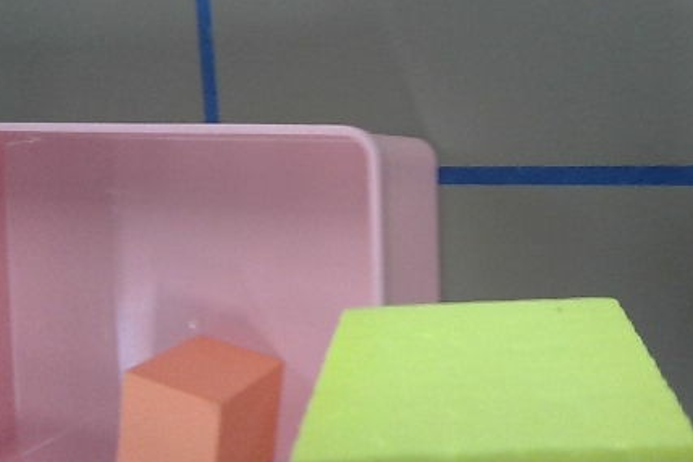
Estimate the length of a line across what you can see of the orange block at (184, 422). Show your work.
Real size: about 8.1 cm
Edge pixels: (122, 415), (273, 432)
Apparent size = sqrt((273 - 122)^2 + (432 - 415)^2) = 152 px
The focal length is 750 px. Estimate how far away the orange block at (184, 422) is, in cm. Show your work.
Depth = focal length * real size / apparent size = 750 * 8.1 / 152 = 40.0 cm
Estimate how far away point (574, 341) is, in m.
0.142
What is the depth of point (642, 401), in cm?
12.0
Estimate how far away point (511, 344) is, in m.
0.142
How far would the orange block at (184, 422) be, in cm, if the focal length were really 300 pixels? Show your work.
Depth = focal length * real size / apparent size = 300 * 8.1 / 152 = 16.0 cm
